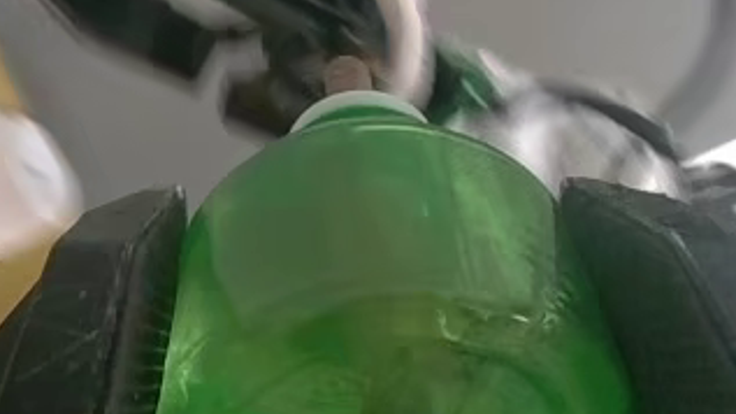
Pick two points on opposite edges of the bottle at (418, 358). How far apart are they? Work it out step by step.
True size ≈ 4.2 cm
Opposite edges: (171, 319), (625, 391)
Apparent size = √((625 - 171)² + (391 - 319)²) = 460 px
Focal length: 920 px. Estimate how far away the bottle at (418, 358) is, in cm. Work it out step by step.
Distance from the camera = focal length · true size / apparent size = 920 · 4.2 / 460 = 8.4 cm
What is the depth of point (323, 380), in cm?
8.0
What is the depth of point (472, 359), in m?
0.077
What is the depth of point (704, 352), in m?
0.068
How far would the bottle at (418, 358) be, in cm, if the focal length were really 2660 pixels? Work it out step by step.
Distance from the camera = focal length · true size / apparent size = 2660 · 4.2 / 460 = 24.3 cm
